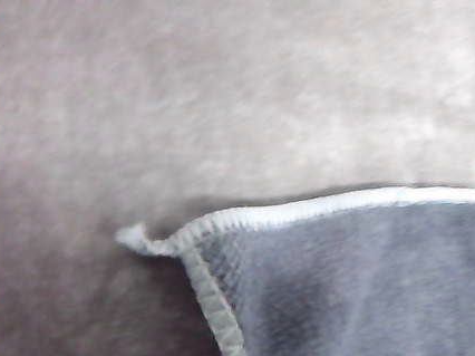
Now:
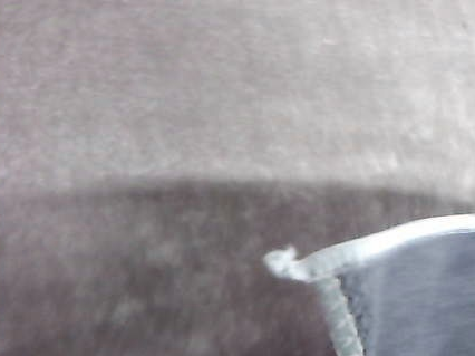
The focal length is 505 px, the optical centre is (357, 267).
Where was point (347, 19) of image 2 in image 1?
out of view
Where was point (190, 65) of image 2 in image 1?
out of view
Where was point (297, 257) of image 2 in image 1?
moved
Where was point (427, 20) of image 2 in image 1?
out of view
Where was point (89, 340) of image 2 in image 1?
[80, 317]
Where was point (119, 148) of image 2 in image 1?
[126, 80]
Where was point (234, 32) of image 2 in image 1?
out of view
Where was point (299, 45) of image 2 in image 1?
out of view
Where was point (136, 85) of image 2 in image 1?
out of view
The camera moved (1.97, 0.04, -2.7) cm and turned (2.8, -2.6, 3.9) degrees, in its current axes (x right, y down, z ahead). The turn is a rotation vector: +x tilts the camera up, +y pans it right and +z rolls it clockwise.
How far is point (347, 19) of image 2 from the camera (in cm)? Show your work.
In image 1: out of view, so can't triangulate
Estimated depth ≈ 24.3 cm
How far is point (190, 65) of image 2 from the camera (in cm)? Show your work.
In image 1: out of view, so can't triangulate
Estimated depth ≈ 18.4 cm
